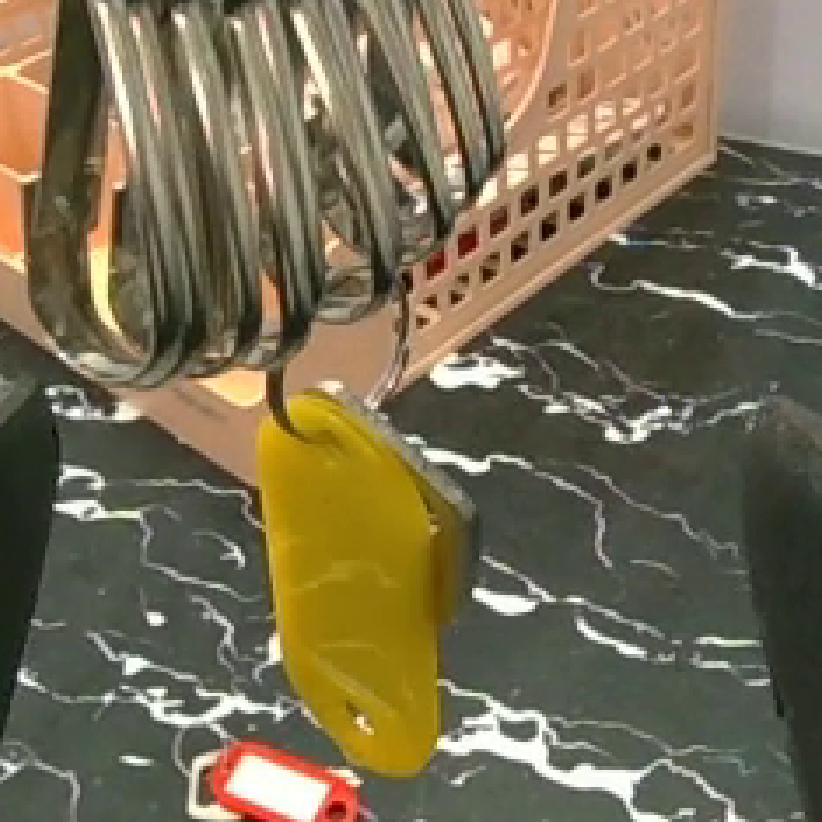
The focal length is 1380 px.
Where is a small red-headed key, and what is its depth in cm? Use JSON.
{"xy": [264, 785], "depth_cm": 41.9}
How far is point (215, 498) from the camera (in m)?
0.533
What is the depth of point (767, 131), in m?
0.779
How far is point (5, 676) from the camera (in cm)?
13.7
